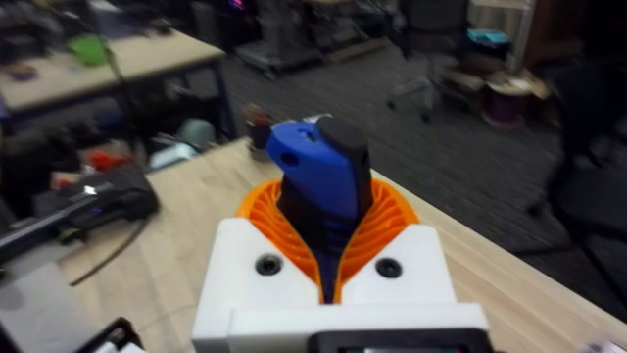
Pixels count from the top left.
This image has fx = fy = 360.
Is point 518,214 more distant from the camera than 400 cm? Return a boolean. False
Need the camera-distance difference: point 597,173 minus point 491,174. About -86 cm.
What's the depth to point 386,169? About 236 cm.
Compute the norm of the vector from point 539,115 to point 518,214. About 120 cm.
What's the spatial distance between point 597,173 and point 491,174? About 86 cm.
